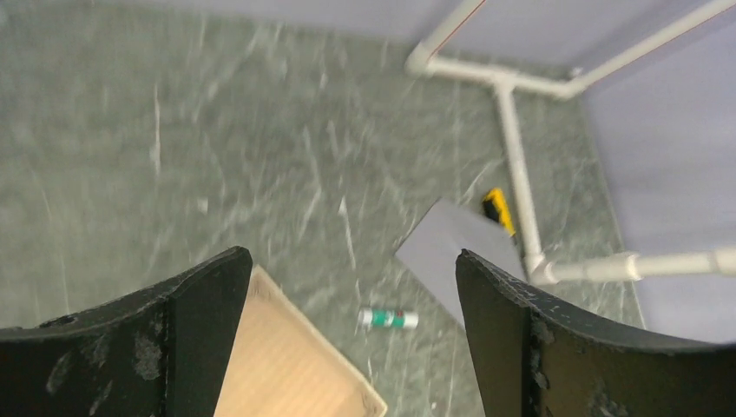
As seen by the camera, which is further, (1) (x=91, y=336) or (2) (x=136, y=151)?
(2) (x=136, y=151)

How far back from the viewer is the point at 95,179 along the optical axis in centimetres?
40.6

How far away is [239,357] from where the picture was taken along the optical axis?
42.4 cm

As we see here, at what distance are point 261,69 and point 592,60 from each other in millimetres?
725

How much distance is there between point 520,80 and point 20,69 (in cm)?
74.6

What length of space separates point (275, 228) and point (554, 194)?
53.6cm

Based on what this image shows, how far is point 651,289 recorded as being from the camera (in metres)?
0.775

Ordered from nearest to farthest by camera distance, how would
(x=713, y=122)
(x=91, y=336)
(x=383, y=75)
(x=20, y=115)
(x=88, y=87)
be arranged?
1. (x=91, y=336)
2. (x=20, y=115)
3. (x=88, y=87)
4. (x=383, y=75)
5. (x=713, y=122)

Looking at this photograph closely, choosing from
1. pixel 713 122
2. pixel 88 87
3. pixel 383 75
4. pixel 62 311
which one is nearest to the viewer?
pixel 62 311

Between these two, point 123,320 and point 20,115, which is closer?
point 123,320

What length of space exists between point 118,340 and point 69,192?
422 mm

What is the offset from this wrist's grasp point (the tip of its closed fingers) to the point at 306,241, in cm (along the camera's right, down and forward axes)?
(-7.3, 2.2, 34.0)

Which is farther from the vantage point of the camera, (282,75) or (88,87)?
(282,75)

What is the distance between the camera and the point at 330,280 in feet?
1.610

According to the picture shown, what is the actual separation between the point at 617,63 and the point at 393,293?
0.583 metres

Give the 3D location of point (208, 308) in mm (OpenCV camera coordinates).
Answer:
(-47, 29, 110)

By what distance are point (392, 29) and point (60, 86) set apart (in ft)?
1.519

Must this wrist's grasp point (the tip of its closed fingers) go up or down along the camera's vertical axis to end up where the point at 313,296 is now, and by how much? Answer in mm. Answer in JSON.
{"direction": "down", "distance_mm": 91}

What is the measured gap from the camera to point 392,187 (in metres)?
0.565

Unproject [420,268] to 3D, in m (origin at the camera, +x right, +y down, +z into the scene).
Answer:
(0.078, 0.085, 0.550)

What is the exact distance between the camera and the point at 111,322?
76mm

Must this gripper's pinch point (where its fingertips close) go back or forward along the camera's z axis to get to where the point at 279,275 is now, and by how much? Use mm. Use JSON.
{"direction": "forward", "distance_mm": 315}

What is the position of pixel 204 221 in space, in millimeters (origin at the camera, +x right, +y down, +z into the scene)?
(-193, 13, 443)

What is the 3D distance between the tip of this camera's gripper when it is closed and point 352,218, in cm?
37.7

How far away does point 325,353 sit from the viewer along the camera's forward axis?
1.528 ft

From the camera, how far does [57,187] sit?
15.34 inches

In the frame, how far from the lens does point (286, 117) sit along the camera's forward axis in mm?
519
